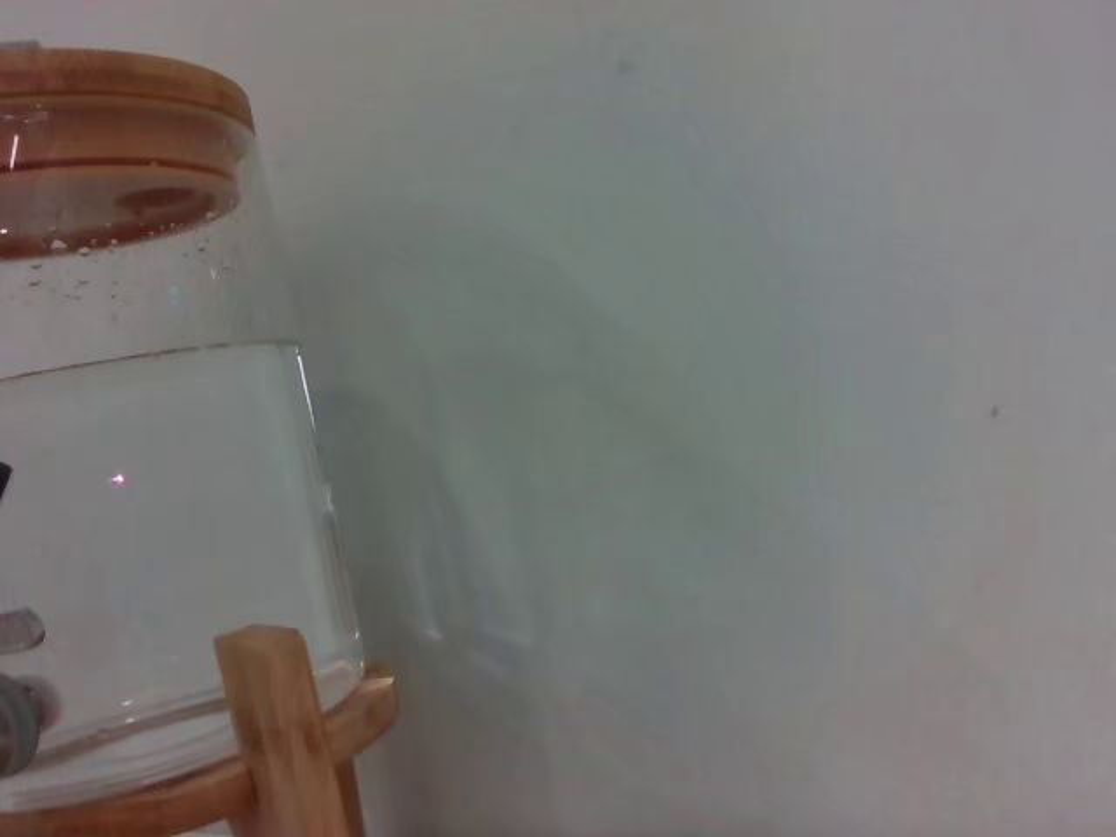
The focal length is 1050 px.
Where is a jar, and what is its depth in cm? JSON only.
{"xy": [168, 510], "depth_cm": 33.9}
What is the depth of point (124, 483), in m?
0.334
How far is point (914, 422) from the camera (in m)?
0.376
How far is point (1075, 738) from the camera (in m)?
0.368
